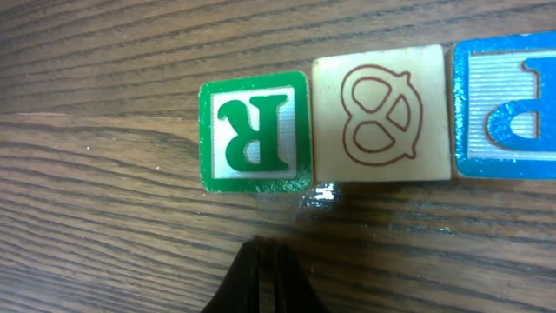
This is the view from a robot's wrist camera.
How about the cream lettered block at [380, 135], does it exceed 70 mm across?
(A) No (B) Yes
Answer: (A)
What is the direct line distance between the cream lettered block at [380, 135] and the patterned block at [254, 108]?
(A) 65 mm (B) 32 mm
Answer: (B)
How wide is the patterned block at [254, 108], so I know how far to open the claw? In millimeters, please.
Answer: 30 mm.
